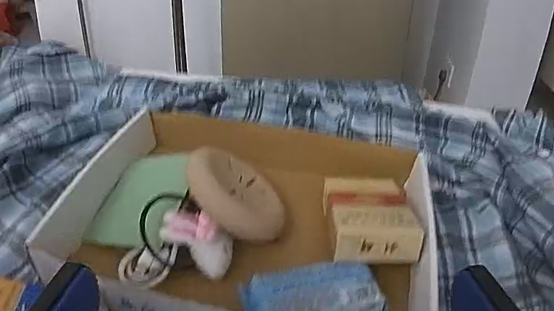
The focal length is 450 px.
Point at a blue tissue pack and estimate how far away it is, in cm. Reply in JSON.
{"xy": [318, 294], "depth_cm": 24.3}
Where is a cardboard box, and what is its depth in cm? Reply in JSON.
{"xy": [198, 307], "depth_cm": 21.6}
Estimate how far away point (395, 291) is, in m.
0.274
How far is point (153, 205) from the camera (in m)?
0.302
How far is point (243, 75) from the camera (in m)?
1.284
